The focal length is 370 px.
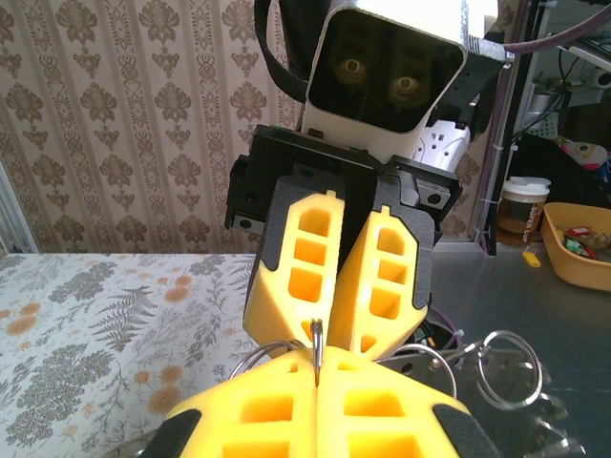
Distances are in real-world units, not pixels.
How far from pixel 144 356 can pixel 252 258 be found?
28.5cm

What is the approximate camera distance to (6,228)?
0.797 m

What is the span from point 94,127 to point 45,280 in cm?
30.6

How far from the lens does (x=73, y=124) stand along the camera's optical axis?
71.1cm

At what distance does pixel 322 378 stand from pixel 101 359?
0.569 meters

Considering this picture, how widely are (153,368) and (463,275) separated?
0.558m

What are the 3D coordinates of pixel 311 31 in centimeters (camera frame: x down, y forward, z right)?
(-10.0, 18.6, 0.1)

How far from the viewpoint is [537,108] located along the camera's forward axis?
676 millimetres

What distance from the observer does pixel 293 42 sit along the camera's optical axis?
193mm

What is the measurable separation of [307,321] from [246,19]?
2.111 ft

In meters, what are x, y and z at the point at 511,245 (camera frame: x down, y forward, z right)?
(0.034, 0.784, 0.429)

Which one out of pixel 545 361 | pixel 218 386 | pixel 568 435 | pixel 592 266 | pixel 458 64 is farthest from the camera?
pixel 592 266

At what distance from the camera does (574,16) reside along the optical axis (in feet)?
2.043

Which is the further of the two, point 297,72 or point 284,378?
point 297,72

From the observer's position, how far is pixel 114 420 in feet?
1.466

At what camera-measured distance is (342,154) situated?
154 millimetres

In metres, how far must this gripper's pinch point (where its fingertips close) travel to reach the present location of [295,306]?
0.025

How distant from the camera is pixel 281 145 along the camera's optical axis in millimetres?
149

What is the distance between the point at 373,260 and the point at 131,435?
1.452ft

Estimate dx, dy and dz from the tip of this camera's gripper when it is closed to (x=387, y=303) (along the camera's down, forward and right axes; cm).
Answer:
(-0.9, 3.5, 2.5)

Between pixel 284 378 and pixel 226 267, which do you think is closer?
pixel 284 378

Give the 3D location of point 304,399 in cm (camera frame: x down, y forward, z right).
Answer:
(3.0, 6.6, -0.1)

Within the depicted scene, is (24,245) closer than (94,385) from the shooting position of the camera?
No

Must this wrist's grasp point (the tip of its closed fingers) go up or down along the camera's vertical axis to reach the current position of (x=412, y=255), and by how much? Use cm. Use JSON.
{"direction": "up", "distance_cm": 2.5}

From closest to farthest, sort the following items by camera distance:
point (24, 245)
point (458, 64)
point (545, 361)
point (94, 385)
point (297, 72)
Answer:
point (458, 64), point (297, 72), point (94, 385), point (545, 361), point (24, 245)

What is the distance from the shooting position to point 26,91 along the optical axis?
682 millimetres

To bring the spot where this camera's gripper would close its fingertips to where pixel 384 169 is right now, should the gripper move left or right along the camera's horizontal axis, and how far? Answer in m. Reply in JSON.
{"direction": "right", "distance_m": 0.029}
